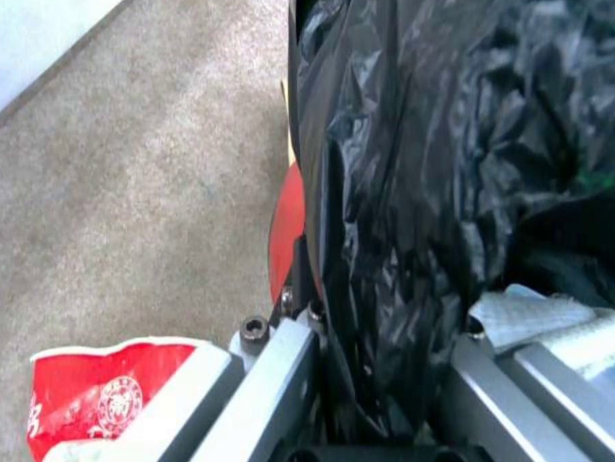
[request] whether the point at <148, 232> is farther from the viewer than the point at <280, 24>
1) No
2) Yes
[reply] 1) No
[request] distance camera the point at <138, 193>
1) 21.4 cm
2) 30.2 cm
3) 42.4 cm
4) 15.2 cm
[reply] 3) 42.4 cm
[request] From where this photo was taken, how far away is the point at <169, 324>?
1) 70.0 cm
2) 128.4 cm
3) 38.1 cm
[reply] 3) 38.1 cm
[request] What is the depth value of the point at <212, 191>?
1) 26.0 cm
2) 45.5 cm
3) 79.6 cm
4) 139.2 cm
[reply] 2) 45.5 cm
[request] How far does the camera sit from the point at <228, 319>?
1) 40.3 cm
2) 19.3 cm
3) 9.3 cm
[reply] 1) 40.3 cm
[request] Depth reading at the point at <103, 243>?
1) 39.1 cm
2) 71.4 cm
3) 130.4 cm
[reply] 1) 39.1 cm
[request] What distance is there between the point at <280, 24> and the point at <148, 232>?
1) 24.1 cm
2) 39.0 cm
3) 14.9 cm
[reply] 2) 39.0 cm
